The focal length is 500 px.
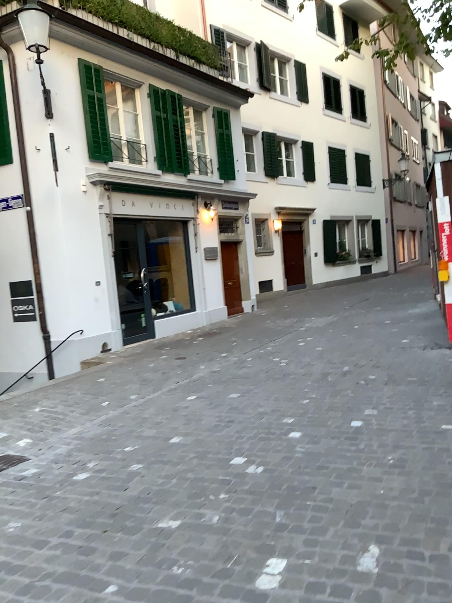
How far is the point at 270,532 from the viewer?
252cm

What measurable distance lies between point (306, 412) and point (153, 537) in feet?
6.98

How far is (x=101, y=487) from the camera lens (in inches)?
132

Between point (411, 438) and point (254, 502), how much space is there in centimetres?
136

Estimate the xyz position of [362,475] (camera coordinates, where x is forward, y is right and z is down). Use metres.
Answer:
(3.06, 0.84, 1.10)

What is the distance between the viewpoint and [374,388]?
4824 millimetres

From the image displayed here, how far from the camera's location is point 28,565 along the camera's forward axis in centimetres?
248

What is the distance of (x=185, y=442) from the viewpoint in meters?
4.08

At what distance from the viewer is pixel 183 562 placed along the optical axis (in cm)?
234

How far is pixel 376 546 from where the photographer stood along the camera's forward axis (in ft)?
7.54

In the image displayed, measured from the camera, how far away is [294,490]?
297 cm

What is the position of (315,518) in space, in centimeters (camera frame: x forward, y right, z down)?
(261, 47, 116)

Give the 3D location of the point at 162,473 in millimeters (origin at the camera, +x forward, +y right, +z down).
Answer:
(3482, -434, 1239)

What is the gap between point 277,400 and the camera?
4891 mm

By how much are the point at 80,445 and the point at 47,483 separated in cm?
81
